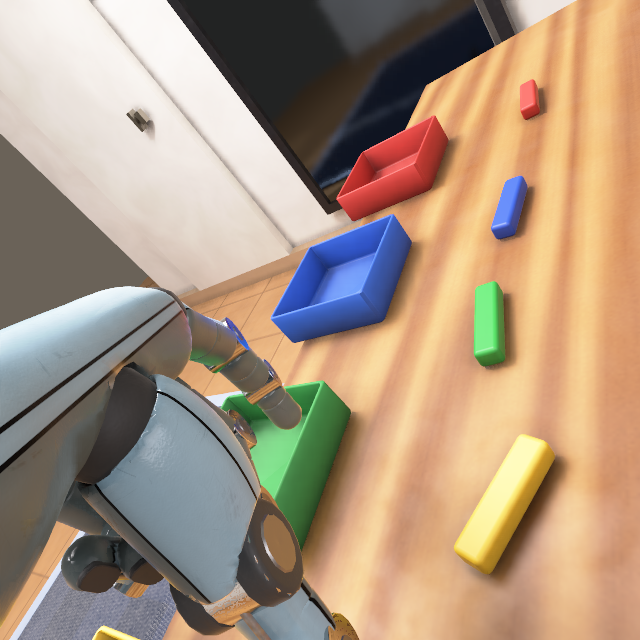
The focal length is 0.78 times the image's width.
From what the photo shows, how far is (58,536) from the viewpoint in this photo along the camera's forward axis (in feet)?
7.490

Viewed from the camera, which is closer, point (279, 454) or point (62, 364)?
point (62, 364)

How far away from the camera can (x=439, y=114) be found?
2.072 feet

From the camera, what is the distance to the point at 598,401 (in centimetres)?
23.4

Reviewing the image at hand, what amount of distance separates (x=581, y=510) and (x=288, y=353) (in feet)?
6.517

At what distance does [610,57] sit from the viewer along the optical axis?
462mm

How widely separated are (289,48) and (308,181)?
58.2cm

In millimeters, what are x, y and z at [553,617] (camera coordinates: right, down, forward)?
(86, 109, 185)

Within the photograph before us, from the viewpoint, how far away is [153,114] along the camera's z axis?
2357 millimetres

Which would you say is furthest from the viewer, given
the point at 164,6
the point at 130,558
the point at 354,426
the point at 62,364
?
the point at 164,6

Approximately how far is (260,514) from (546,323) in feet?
0.735

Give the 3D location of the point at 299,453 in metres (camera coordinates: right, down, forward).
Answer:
(-0.012, 0.077, 0.290)

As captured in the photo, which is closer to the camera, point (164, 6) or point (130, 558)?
point (130, 558)

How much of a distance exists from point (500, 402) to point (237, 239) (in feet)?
8.603

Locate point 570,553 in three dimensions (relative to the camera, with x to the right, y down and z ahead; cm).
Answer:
(9.7, 9.1, 19.6)

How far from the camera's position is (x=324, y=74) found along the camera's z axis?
195.2 centimetres

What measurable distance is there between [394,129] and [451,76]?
1378 mm

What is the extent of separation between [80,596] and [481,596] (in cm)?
206.2

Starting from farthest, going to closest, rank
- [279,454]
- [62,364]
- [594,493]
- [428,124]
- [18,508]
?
[428,124]
[279,454]
[594,493]
[62,364]
[18,508]

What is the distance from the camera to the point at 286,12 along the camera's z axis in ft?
6.012

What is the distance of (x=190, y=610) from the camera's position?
111 mm

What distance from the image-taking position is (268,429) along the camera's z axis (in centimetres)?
37.3

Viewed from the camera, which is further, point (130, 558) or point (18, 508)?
point (130, 558)
